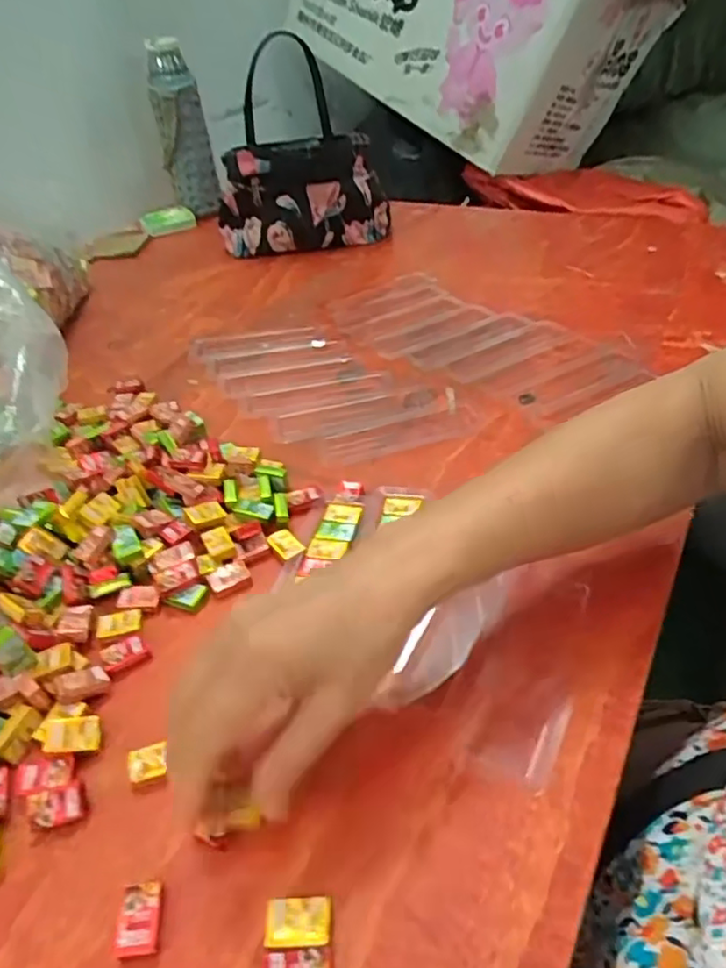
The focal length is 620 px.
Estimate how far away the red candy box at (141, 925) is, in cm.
26.1
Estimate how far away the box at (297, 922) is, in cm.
25.5
